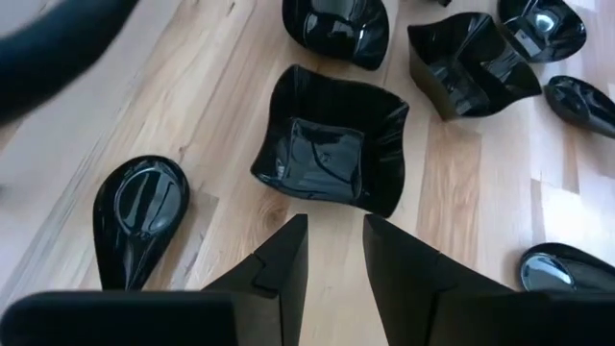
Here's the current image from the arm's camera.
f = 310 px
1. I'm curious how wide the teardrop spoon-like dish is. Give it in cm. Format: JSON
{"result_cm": 4.7}
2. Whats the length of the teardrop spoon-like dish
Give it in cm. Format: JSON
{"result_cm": 7.7}
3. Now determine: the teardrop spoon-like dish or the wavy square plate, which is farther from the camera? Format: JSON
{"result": "wavy square plate"}
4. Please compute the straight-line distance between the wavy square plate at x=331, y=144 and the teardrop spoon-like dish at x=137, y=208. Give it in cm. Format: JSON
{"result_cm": 13.0}
